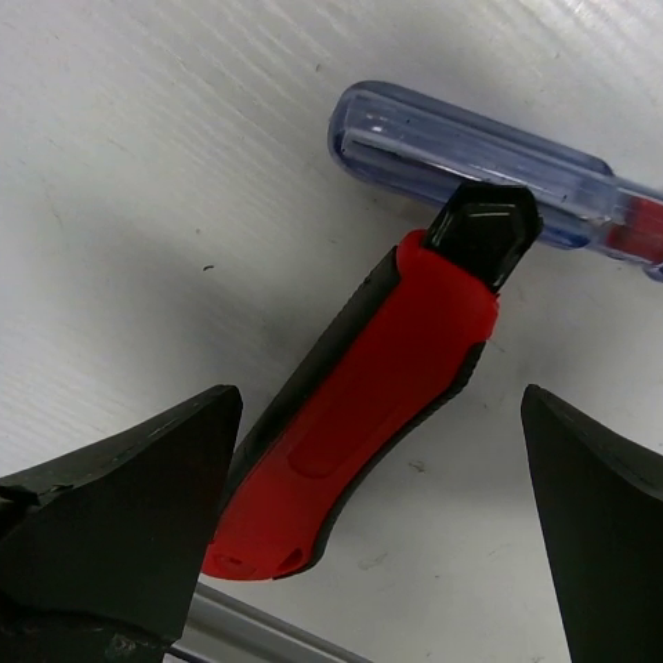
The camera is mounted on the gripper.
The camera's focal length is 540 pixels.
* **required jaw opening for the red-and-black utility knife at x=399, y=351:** 3.1 cm
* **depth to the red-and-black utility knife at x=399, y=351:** 12.1 cm
